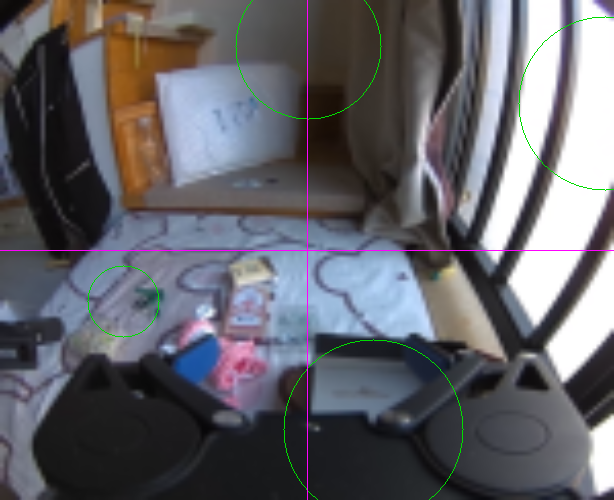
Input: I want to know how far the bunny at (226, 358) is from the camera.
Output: 30.5 centimetres
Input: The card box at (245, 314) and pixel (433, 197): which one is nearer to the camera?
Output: the card box at (245, 314)
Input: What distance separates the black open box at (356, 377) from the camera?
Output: 34.7 centimetres
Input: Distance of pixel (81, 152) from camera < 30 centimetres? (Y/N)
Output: N
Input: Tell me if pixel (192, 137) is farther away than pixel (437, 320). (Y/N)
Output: Y
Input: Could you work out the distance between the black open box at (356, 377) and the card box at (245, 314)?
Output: 17.8 centimetres
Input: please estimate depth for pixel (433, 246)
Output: 59.6 centimetres
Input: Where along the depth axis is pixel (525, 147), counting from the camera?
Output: 35.3 centimetres
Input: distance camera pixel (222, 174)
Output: 71.6 centimetres
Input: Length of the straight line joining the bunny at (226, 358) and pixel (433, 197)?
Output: 47.2 centimetres
